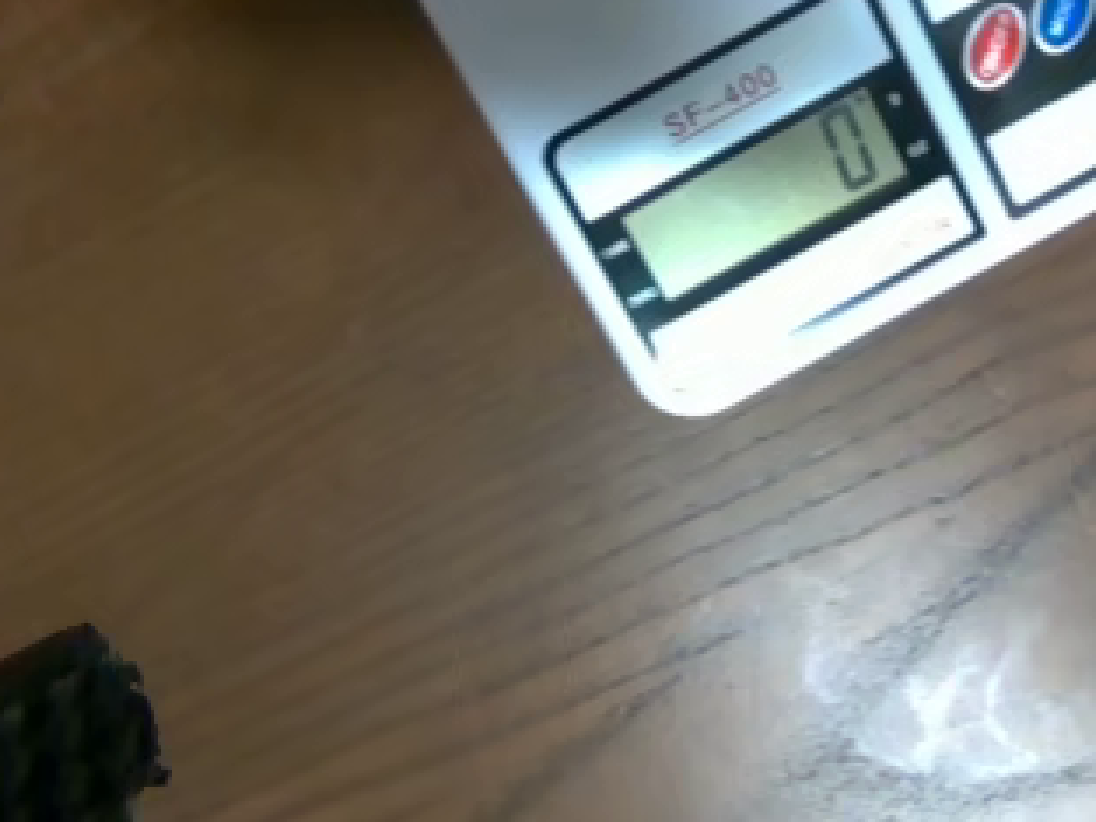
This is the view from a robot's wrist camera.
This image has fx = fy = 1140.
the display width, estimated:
18 mm
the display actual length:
51 mm
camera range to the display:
213 mm
